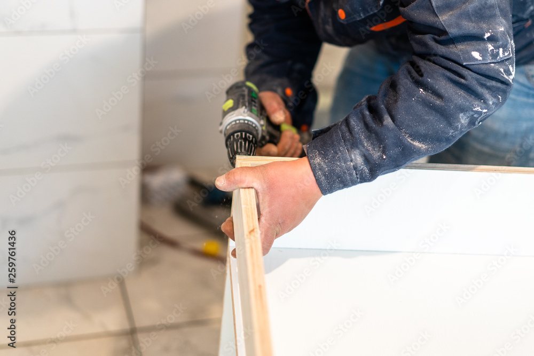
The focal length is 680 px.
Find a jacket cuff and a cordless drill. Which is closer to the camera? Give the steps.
Jacket cuff: at (330, 160), depth ≈ 108.1 cm
Cordless drill: at (246, 122), depth ≈ 125.9 cm
Depths: 108.1 < 125.9
Answer: jacket cuff
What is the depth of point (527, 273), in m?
1.22
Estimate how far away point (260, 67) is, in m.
1.43
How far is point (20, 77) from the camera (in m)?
1.51
